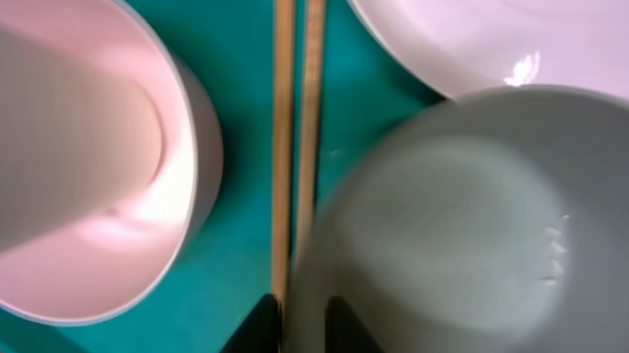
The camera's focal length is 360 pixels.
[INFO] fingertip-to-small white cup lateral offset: 6.7 cm left.
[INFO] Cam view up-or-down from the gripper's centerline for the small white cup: Up.
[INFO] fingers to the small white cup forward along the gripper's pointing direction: 2.2 cm.
